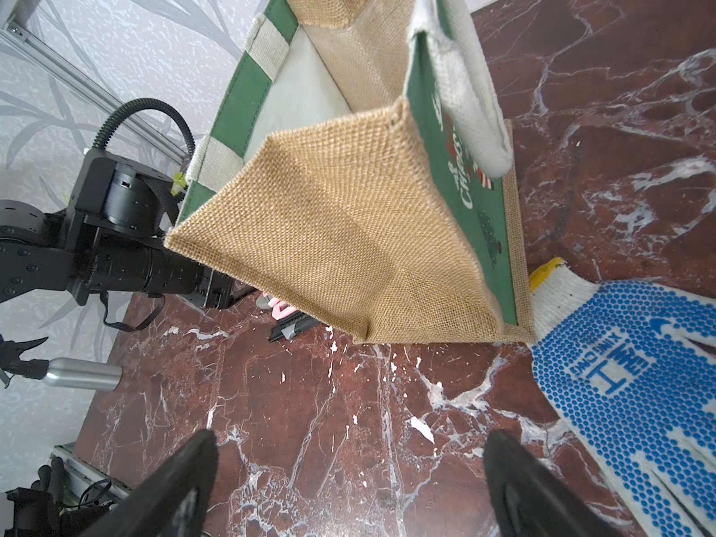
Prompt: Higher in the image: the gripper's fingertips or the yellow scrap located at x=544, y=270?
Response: The yellow scrap located at x=544, y=270.

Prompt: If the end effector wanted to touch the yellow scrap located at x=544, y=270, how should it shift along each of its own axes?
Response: Right: 18.2 cm, down: 3.7 cm, forward: 19.1 cm.

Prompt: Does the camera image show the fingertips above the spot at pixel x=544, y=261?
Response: No.

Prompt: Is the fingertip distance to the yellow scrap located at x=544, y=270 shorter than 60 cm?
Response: Yes.

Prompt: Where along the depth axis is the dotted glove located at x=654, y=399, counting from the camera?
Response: Approx. 21.6 cm.

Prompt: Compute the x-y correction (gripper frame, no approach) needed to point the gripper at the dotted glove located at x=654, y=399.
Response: Right: 21.9 cm, down: 8.6 cm.

